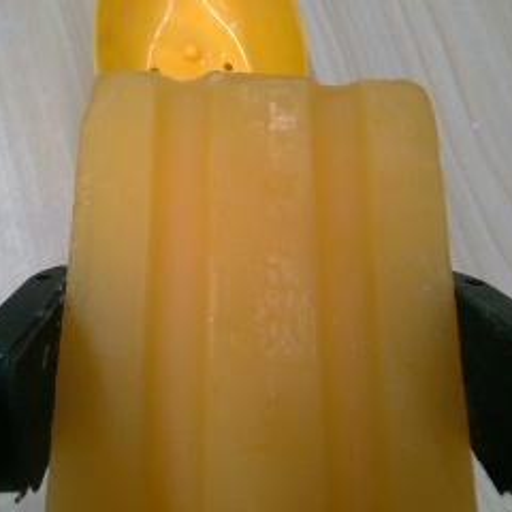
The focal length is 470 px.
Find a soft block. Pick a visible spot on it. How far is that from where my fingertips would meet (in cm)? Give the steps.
Where the fingertips would meet: pixel (240, 282), depth ≈ 11.2 cm
Soft block: pixel (254, 310), depth ≈ 7.6 cm
Ahead = object depth - fingertip depth = 7.6 - 11.2 = -3.6 cm
Right of the fingertips ≈ 0.0 cm
Down from the fingertips ≈ 0.2 cm
Total distance = √(ahead² + right² + down²) = √((-3.6)² + 0.0² + 0.2²) = 3.6 cm
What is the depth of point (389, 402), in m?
0.074
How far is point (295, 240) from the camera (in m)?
0.079
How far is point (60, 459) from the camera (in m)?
0.073
